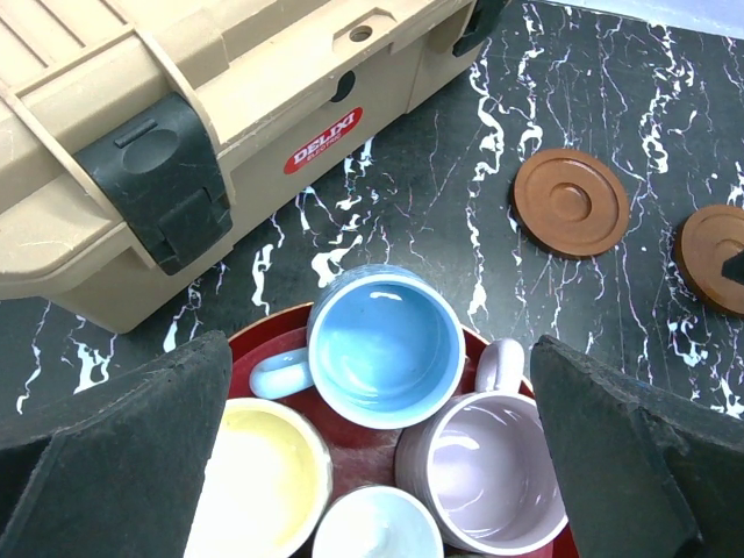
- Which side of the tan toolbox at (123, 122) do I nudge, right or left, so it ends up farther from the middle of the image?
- right
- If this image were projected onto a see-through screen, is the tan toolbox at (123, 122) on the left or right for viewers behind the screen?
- right
